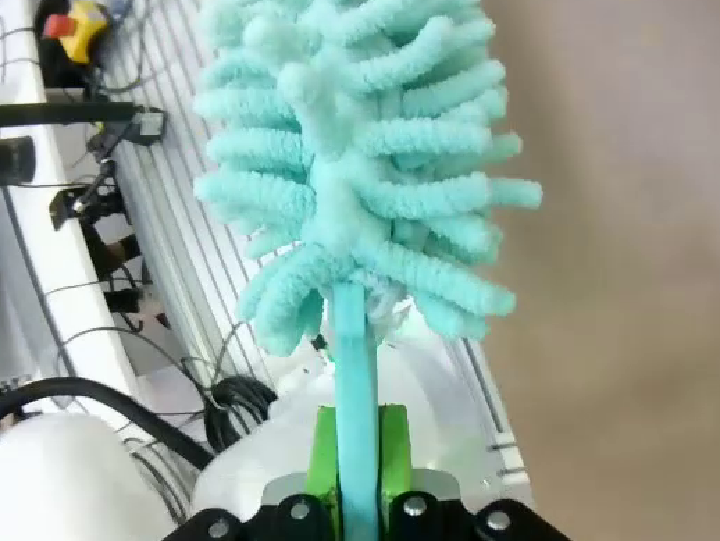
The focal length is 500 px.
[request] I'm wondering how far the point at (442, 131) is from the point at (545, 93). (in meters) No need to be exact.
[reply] The distance is about 0.20 meters.
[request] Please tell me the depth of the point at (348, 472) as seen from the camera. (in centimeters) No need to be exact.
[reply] Roughly 11 centimeters.
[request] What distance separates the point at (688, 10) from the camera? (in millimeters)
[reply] Its depth is about 203 millimeters.
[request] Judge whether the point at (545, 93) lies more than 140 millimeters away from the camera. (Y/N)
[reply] Y
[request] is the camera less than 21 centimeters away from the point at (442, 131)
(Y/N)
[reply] Y
